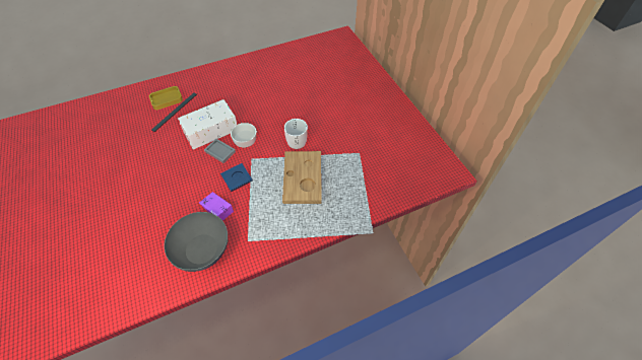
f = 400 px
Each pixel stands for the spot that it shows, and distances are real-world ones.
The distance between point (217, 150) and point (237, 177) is 127 mm.
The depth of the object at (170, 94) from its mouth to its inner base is 13 mm.
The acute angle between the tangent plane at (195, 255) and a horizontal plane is 0 degrees.
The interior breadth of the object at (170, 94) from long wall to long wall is 63 mm.
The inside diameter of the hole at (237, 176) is 35 mm.
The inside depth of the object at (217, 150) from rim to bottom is 8 mm.
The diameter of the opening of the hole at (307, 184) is 47 mm.
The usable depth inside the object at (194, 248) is 58 mm.
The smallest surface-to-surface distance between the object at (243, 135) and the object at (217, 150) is 18 mm.
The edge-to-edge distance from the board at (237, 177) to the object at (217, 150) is 36 mm.
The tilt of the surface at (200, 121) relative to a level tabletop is 0 degrees.
